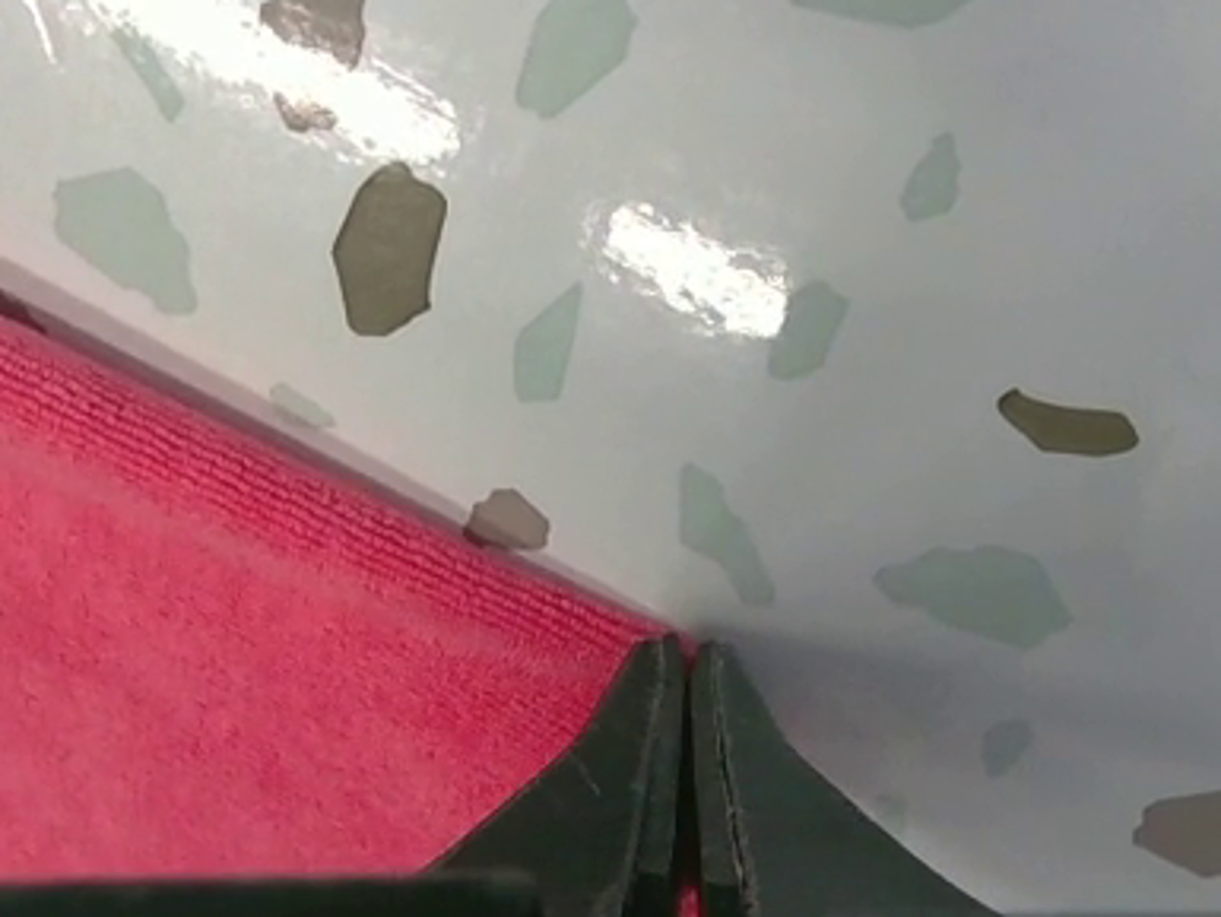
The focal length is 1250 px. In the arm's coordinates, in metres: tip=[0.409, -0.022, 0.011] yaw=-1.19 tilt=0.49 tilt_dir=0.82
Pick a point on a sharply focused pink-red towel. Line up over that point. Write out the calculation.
Sharply focused pink-red towel: pixel (11, 623)
Where the gripper would land: (692, 665)
Gap right in the image ≈ -0.098 m
Gap up in the image ≈ -0.007 m (measured in the arm's xy plane; from this camera angle, the point appears above the landing spot)
Image right, in the arm's axes = (cos(yaw), sin(yaw)) = (cos(-1.19), sin(-1.19)) = (0.372, -0.928)
Image up, in the arm's axes = (-sin(yaw), cos(yaw)) = (0.928, 0.372)
Move = gap right × image right + gap up × image up = -0.098 × (0.372, -0.928) + (-0.007) × (0.928, 0.372) = (-0.043, 0.088) m
Goal = tip + move = (0.409, -0.022) + (-0.043, 0.088) = (0.366, 0.066) m
Distance to move = √((-0.043)² + 0.088²) = 0.098 m
Lined up to begin with (within 0.02 m)? 0.098 ≥ 0.02, so no
